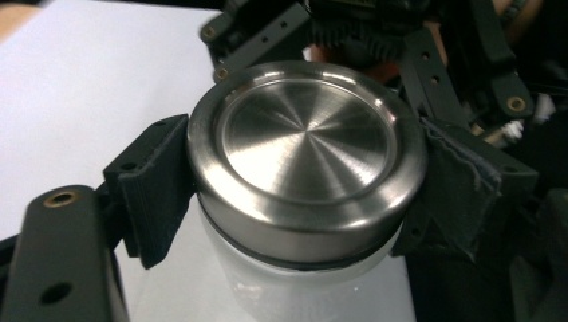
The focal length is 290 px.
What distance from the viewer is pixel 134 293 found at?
0.210 meters

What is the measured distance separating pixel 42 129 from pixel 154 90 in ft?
0.397

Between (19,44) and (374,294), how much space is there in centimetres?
53.6

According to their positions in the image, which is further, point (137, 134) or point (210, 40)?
point (137, 134)

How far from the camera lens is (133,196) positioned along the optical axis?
7.0cm

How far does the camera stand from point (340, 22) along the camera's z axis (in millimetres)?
120

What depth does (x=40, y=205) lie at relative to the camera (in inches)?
2.54

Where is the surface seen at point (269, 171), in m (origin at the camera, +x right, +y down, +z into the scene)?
(-0.004, 0.003, 0.082)

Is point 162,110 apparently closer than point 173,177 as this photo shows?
No

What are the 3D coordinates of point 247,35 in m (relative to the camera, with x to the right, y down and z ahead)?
(-0.017, -0.057, 0.131)

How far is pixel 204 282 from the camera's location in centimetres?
21.7

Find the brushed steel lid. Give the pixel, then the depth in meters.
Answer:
[307, 144], 0.088 meters

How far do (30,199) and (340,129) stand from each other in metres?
0.294

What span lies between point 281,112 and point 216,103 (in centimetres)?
2.2

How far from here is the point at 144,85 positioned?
1.170 ft

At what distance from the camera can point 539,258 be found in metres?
0.062

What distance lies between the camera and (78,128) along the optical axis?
1.010 ft

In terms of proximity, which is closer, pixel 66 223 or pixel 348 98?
pixel 66 223
